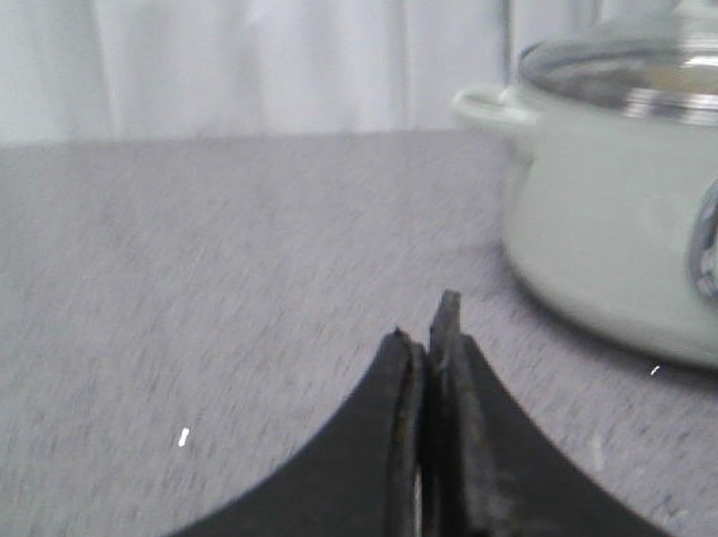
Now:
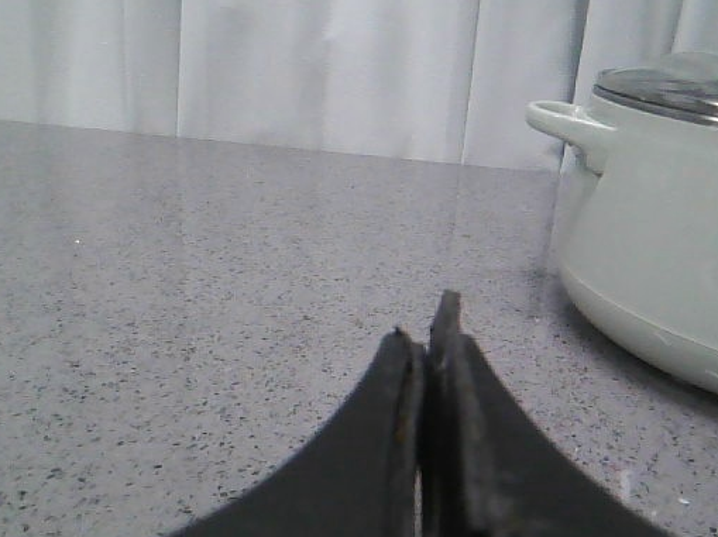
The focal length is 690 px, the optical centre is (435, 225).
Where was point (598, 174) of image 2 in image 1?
[529, 163]
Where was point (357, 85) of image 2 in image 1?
[291, 64]
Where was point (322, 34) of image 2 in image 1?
[247, 17]
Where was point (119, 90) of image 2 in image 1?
[46, 101]
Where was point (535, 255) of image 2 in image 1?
[486, 228]
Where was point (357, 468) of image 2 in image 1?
on the gripper
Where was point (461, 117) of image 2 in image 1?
[402, 84]
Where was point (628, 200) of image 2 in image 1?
[564, 187]
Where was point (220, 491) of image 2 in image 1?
hidden
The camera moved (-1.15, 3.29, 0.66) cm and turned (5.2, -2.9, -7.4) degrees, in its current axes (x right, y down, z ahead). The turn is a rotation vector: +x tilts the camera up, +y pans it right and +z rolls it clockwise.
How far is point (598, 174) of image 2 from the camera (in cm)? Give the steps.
Match in image 1: (529, 163)
Lens distortion: small
With the camera's turn undone = (529, 163) rotated by (-5.2, 2.9, 7.4) degrees = (568, 240)
Parallax in y = 240 - 174 = 66 px
Pixels from centre = 240 - 225 = 15 px
Depth = (focal length * move down - pixels from centre * move ahead) / parallax = (690 * 3.29 - 15 * 0.66) / 66 = (2270.1 - 9.9) / 66 = 2260.2 / 66 = 34.2 cm
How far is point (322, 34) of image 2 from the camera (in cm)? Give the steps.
Match in image 1: (247, 17)
Lens distortion: small
With the camera's turn undone = (247, 17) rotated by (-5.2, 2.9, 7.4) degrees = (311, 66)
Parallax in y = 66 - 34 = 32 px
Pixels from centre = 66 - 225 = -159 px
Depth = (focal length * move down - pixels from centre * move ahead) / parallax = (690 * 3.29 - (-159) * 0.66) / 32 = (2270.1 - (-104.94)) / 32 = 2375.04 / 32 = 74.2 cm
